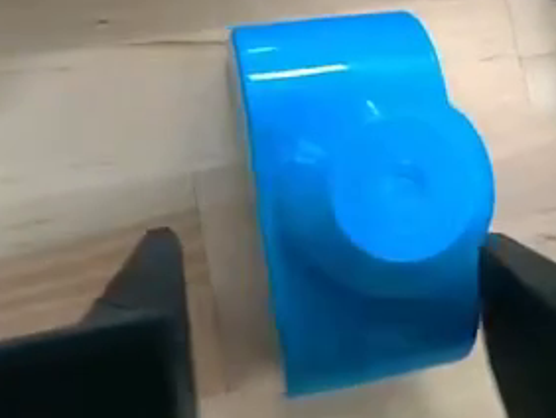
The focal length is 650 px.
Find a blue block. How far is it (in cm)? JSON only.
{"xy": [355, 196], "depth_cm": 8.0}
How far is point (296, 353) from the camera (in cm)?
9.6
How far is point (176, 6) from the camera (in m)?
0.132
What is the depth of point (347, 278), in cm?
8.6
